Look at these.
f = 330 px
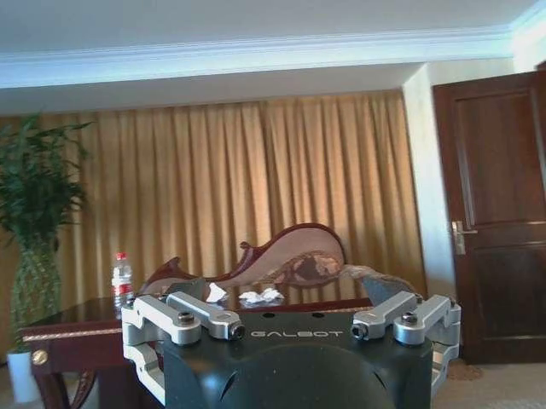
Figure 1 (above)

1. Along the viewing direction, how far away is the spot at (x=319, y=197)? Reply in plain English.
Roughly 3.35 meters from the viewpoint.
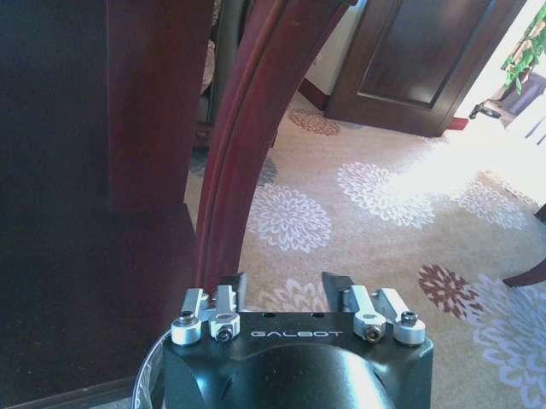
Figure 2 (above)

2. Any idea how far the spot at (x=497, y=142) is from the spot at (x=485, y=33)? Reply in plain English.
I'd say 1.04 meters.
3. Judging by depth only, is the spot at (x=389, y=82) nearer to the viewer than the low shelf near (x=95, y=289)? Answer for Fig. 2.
No.
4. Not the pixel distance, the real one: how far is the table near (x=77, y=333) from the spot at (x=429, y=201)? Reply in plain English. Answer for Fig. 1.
2.56 meters
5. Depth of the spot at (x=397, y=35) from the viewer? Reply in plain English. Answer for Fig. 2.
Approximately 1.70 meters.
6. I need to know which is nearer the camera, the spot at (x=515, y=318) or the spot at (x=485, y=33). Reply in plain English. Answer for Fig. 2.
It's the spot at (x=515, y=318).
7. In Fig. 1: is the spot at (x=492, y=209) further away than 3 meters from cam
No.
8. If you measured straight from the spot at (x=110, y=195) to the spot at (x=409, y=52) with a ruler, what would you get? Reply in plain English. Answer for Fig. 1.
Close to 2.94 meters.
